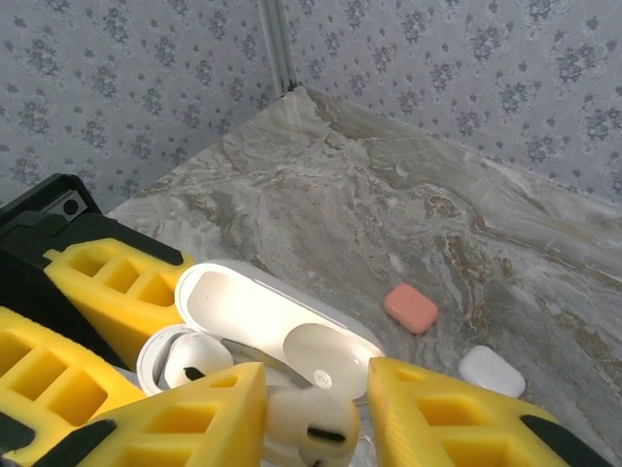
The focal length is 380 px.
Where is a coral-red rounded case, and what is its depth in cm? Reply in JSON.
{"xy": [408, 307], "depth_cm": 43.9}
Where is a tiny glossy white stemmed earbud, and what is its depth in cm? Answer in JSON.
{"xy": [303, 426], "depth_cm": 8.7}
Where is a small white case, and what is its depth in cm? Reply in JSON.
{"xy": [491, 370], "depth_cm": 38.2}
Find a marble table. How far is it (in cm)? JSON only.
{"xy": [321, 165], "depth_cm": 64.5}
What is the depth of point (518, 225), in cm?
51.4
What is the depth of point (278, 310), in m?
0.093
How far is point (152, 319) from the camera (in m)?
0.099
